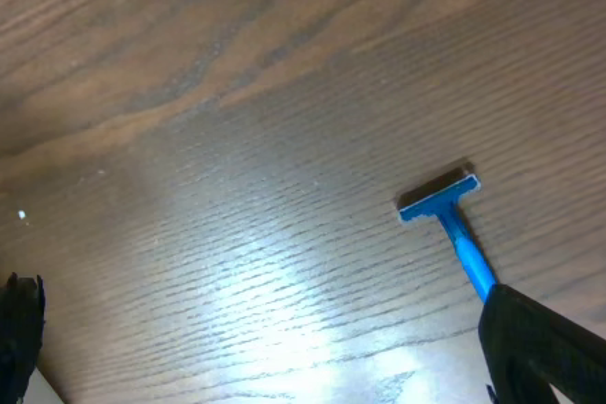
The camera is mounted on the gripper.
measured fingertip distance to the blue razor: 16.0 centimetres.
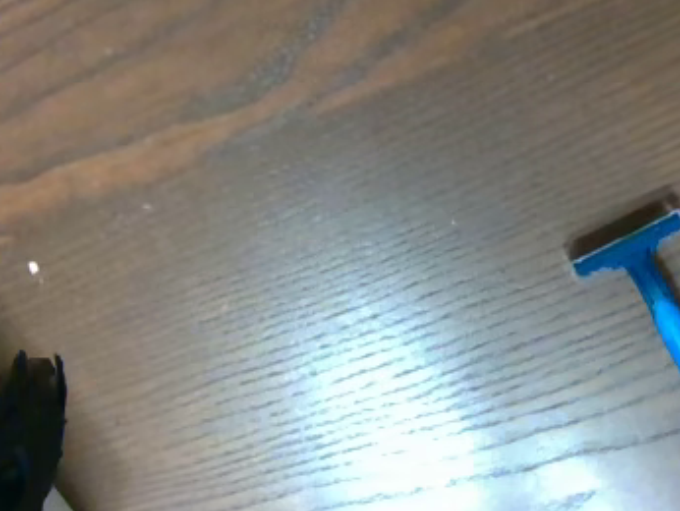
measured fingertip distance to the blue razor: 15.9 centimetres.
